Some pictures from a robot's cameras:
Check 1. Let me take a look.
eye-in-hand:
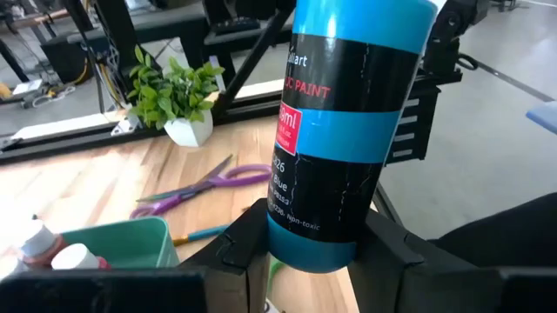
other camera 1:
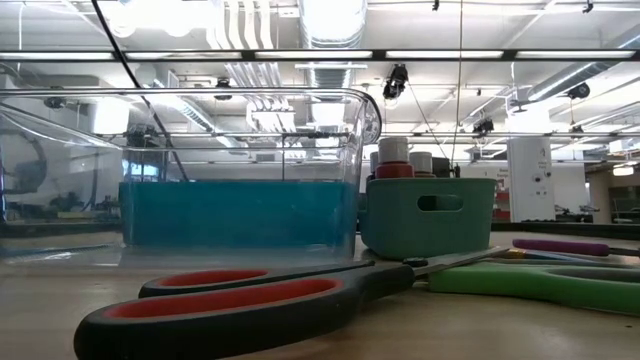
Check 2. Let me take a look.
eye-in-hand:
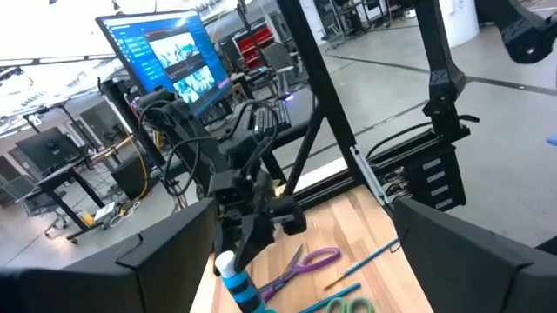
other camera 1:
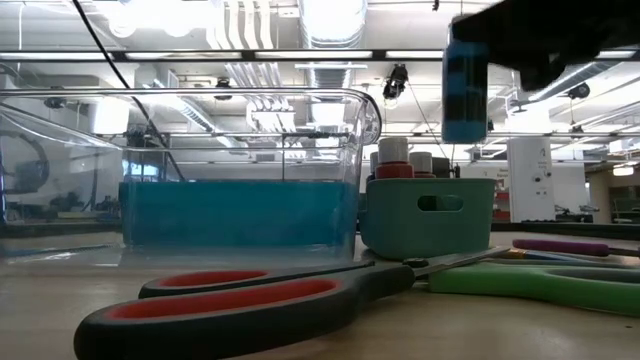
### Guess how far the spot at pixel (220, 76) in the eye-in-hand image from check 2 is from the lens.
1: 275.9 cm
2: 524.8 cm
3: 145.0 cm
3

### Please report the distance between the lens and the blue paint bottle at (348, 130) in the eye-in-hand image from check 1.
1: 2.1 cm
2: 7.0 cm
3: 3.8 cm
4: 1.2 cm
2

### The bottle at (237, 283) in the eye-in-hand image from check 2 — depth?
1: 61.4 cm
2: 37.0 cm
2

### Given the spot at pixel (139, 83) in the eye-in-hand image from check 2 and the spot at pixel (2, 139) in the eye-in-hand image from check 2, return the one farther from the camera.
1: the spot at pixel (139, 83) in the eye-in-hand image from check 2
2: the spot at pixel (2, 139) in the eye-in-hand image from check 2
2

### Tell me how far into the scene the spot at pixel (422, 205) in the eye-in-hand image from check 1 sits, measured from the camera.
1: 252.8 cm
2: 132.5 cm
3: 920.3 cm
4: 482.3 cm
2

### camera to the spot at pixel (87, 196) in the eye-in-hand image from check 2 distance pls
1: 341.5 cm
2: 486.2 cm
2

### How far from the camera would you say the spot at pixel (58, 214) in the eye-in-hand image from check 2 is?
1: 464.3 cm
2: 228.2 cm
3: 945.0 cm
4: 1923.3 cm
1

